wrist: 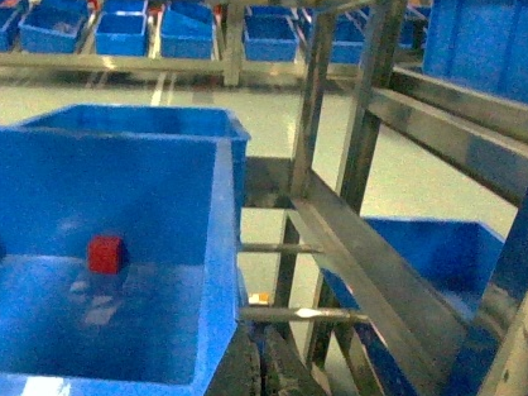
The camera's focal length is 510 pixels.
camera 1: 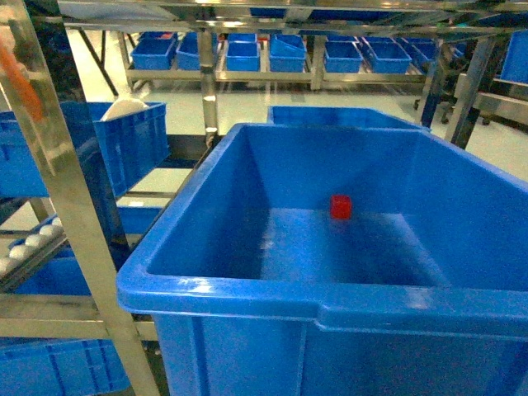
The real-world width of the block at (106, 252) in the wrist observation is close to 45 mm.
